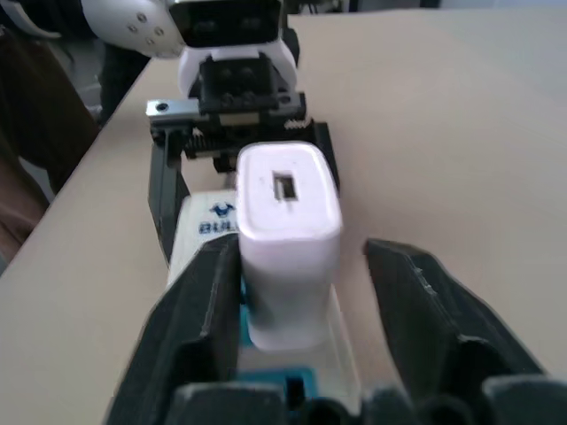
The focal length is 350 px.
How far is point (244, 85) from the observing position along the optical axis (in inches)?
6.71

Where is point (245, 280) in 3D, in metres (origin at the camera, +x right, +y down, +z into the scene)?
(-0.008, 0.017, 0.086)

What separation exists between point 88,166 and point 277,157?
8.63 inches

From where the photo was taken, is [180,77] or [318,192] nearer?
[318,192]

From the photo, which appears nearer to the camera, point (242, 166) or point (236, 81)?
point (242, 166)

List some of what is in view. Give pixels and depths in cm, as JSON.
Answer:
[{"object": "white charger", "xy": [289, 240], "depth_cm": 7.7}]

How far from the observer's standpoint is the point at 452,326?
2.42 inches

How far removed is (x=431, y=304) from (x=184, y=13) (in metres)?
0.142

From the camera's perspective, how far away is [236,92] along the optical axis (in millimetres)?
169

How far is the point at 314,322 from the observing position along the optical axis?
98mm

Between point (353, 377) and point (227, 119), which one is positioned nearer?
point (353, 377)

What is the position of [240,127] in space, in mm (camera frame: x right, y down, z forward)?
(-20, -44, 182)

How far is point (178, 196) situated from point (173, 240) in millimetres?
22

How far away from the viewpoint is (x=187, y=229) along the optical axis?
14.5 cm

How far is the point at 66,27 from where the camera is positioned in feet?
0.773

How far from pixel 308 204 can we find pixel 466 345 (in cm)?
4.4

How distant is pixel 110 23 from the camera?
0.739 ft

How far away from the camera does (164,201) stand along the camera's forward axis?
159 millimetres
